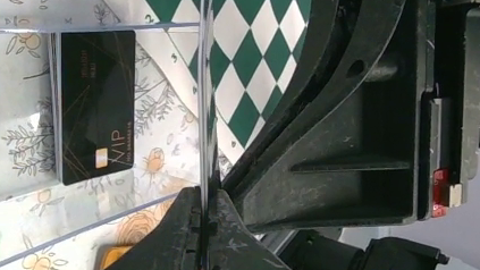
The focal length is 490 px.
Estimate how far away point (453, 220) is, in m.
0.772
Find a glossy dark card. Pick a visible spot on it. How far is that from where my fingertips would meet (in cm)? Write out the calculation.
Where the fingertips would meet: at (202, 199), depth ≈ 14.9 cm
Glossy dark card: at (95, 53), depth ≈ 27.0 cm
Ahead = object depth - fingertip depth = 27.0 - 14.9 = 12.1 cm
Right of the fingertips ≈ -6.1 cm
Down from the fingertips ≈ -6.5 cm
Straight-line distance = √(ahead² + right² + down²) = √(12.1² + (-6.1)² + (-6.5)²) = 15.0 cm
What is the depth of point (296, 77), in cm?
21.6
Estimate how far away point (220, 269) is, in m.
0.084
